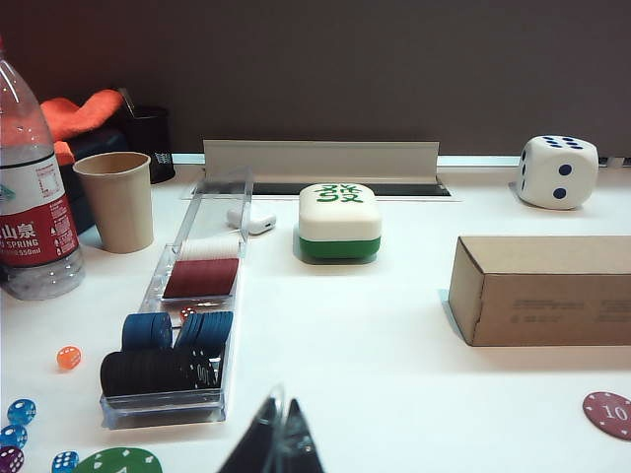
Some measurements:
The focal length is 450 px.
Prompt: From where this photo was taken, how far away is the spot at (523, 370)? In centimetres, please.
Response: I'd say 33.7 centimetres.

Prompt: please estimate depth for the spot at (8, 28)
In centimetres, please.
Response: About 65.1 centimetres.

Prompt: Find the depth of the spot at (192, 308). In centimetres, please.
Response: Maybe 38.5 centimetres.

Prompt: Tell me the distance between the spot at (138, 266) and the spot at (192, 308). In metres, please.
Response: 0.116 metres or so.

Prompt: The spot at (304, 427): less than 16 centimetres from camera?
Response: No.

